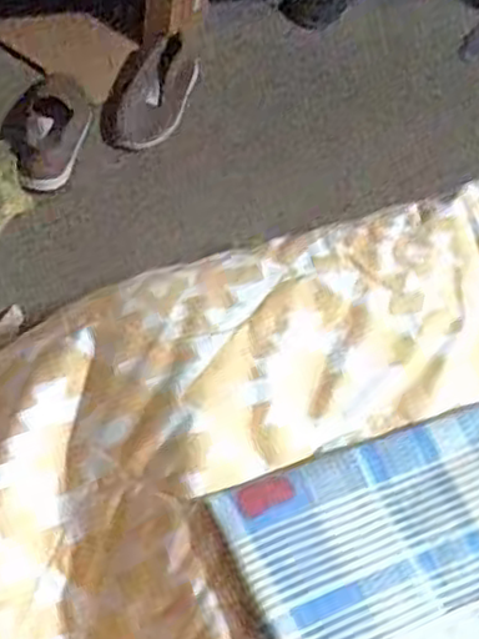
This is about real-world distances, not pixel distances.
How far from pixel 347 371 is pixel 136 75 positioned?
1.01 m

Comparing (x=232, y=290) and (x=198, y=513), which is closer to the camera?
(x=198, y=513)

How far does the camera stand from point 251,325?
0.47m

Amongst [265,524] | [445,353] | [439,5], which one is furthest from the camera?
[439,5]

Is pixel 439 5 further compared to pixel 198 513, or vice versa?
pixel 439 5

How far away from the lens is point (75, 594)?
435 millimetres

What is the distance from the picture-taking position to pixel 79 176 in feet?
3.97

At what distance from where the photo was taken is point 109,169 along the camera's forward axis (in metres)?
1.21

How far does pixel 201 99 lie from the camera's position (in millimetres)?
1367

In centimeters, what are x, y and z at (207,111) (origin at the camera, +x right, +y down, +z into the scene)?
(-5.2, -33.5, 136.5)

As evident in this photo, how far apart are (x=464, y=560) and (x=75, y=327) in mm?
244

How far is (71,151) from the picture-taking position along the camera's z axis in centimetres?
122.2

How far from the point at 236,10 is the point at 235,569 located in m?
1.19

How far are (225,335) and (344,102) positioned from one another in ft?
4.38

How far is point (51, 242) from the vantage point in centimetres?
114.7

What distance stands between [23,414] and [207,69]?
1.01 m

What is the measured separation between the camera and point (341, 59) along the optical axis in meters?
1.64

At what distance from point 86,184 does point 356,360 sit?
0.81 meters

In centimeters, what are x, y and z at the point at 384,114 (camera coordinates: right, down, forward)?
(28.7, -41.1, 172.6)

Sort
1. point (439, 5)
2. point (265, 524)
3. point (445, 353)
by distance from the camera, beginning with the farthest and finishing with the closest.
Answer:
point (439, 5) > point (445, 353) > point (265, 524)

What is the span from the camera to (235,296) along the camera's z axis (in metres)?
0.49

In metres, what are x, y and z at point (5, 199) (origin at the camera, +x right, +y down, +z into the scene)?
(-0.327, -0.168, 1.159)

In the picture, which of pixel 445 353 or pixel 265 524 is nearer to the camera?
pixel 265 524
